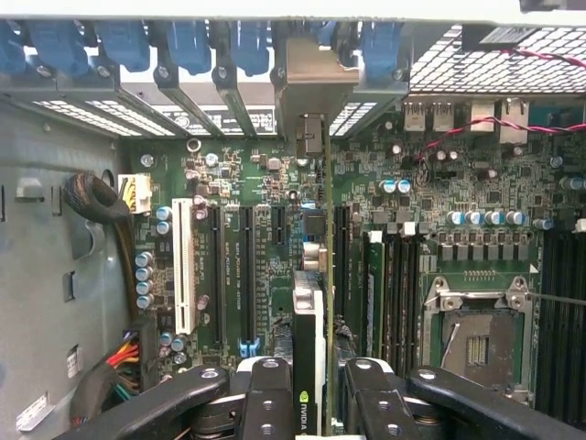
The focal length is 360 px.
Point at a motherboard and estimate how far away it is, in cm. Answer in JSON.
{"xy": [438, 226], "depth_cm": 24.0}
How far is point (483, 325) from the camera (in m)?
0.24
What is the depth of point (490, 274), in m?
0.24
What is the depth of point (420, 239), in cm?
22.6
